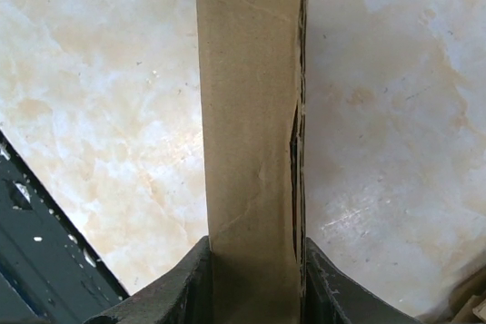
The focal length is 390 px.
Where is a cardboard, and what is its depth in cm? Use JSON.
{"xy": [252, 0], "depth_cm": 10.5}
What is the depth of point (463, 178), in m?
0.241
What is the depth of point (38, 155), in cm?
26.6
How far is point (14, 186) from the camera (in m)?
0.272
